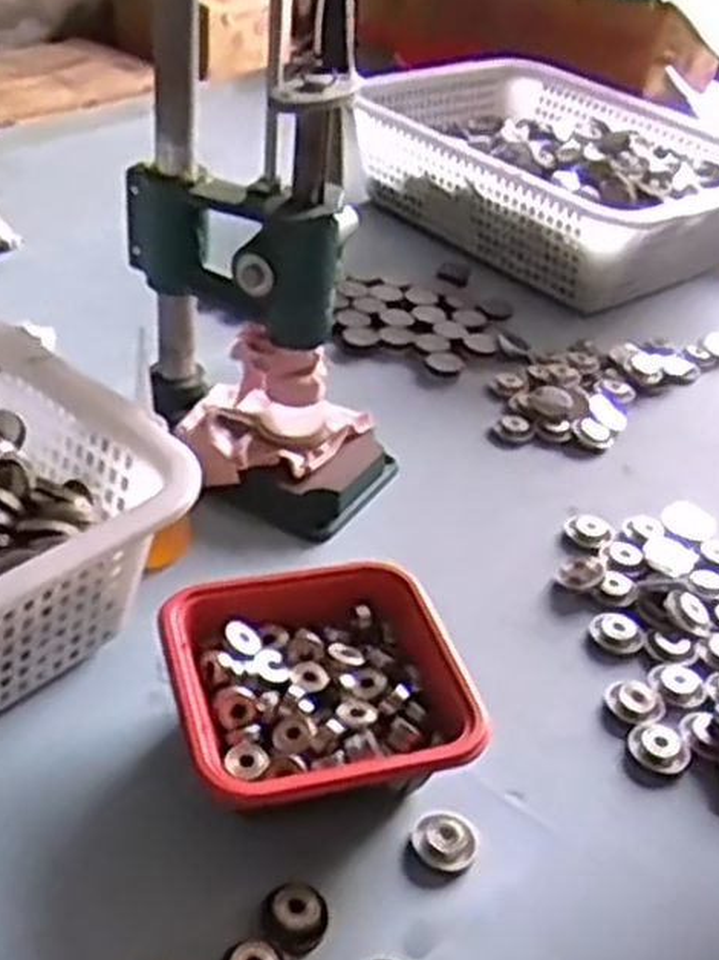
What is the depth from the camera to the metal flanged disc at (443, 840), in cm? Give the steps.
Edges: (408, 844), (478, 844)
Physical size parallel to the image plane ≈ 3.7 cm
Apparent size = 478 - 408 = 70 px
Focal length ≈ 1080 px
Depth = focal length · physical size / apparent size = 1080 · 3.7 / 70 = 57.1 cm
